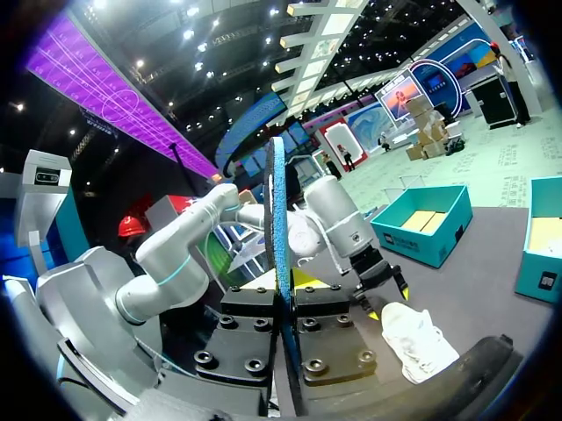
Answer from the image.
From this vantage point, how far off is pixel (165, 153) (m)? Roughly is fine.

7.23 metres

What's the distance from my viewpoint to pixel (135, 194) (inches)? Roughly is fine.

226 inches

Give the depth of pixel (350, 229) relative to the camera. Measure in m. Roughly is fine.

0.38 metres

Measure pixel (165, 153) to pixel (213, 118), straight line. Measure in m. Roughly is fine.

2.82 metres

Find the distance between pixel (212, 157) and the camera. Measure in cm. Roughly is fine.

844 centimetres

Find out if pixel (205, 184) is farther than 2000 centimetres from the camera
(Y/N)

N

